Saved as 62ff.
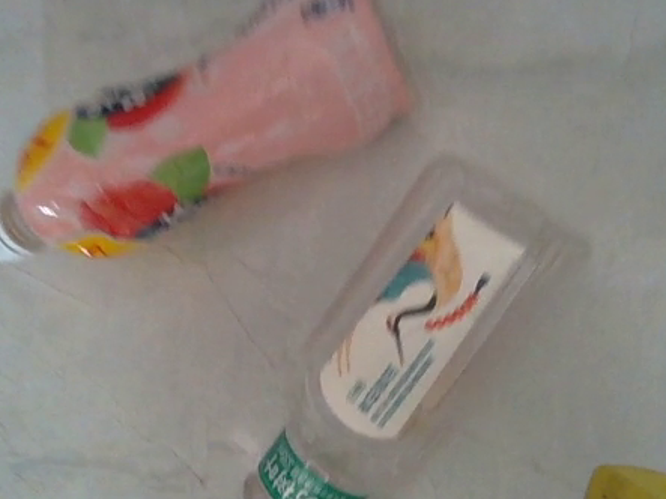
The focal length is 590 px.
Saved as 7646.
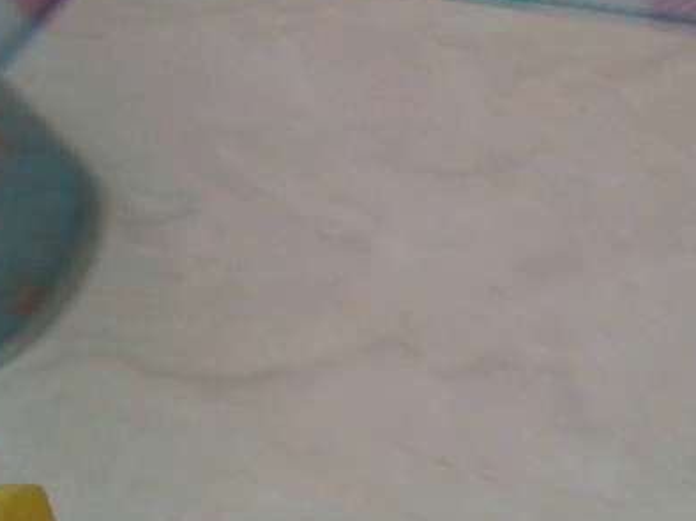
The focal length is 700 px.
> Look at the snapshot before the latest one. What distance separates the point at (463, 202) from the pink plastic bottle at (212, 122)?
approximately 97 mm
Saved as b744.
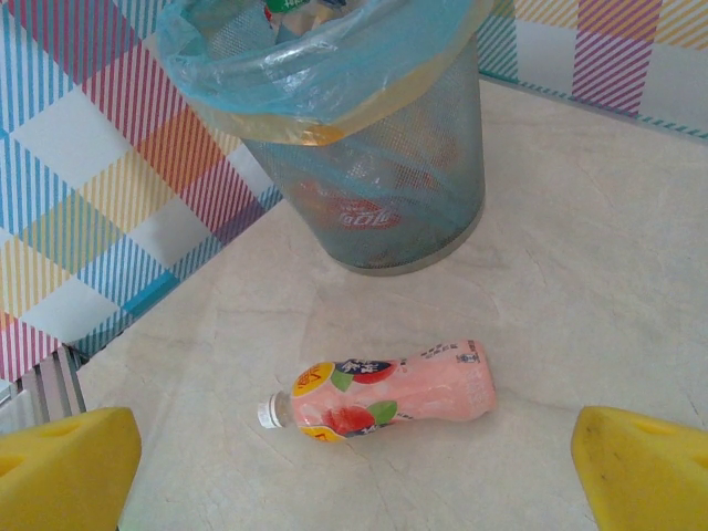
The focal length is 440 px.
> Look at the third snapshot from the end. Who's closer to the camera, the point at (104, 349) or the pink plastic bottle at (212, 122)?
the pink plastic bottle at (212, 122)
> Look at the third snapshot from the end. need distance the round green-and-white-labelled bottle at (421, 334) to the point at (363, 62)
approximately 95 mm
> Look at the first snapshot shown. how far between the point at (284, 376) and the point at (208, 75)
approximately 130 mm
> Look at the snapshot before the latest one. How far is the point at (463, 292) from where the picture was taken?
approximately 403 mm
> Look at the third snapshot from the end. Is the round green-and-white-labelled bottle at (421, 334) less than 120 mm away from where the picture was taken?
no
